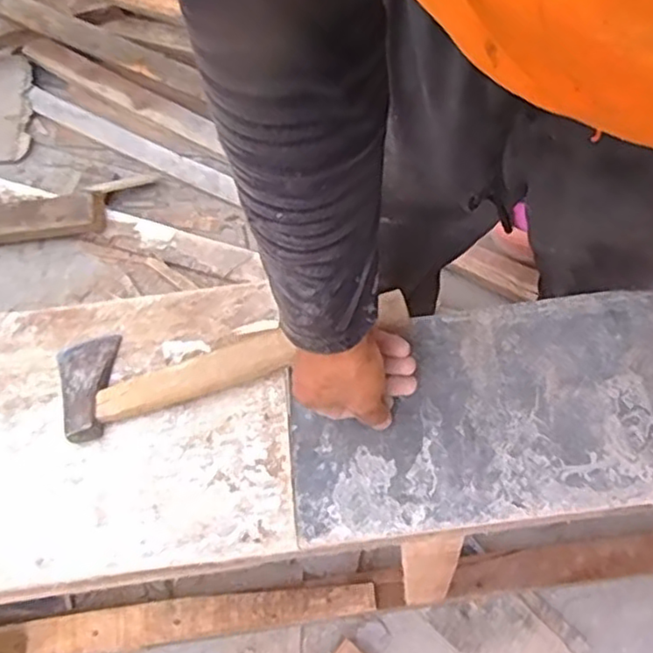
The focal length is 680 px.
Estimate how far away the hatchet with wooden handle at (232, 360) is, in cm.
60.7
